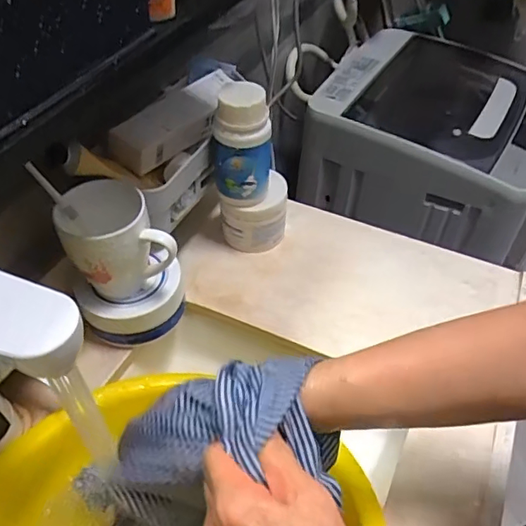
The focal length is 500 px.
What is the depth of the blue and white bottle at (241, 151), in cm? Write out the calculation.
Endpoints: (241, 81), (241, 206)
True size ≈ 13.7 cm
Size in pixels = 206 − 81 = 125 px
Depth = focal length × true size / size in pixels = 500 × 13.7 / 125 = 54.8 cm
